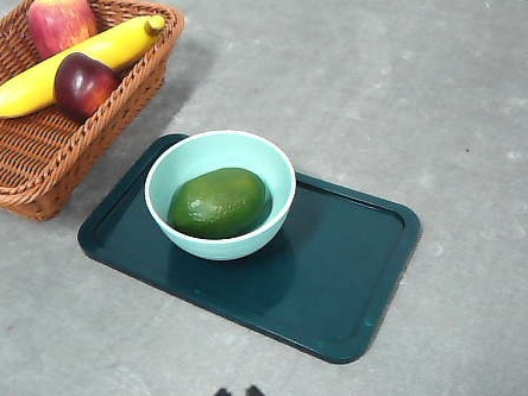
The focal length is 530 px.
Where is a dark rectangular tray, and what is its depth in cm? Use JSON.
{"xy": [345, 291], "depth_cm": 42.4}
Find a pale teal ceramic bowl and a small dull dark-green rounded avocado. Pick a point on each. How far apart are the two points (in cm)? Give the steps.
Pale teal ceramic bowl: pixel (164, 207), depth ≈ 43.0 cm
Small dull dark-green rounded avocado: pixel (220, 203), depth ≈ 42.2 cm
Difference across the image ≈ 4.5 cm
Depth difference = 43.0 - 42.2 = 0.8 cm
Distance = √(difference across the image² + depth difference²) = √(4.5² + 0.8²) = 4.6 cm
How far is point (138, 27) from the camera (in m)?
0.53
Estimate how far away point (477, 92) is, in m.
0.55
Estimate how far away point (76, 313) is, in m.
0.43
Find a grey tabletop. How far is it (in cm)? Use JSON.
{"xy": [511, 136], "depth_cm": 51.1}
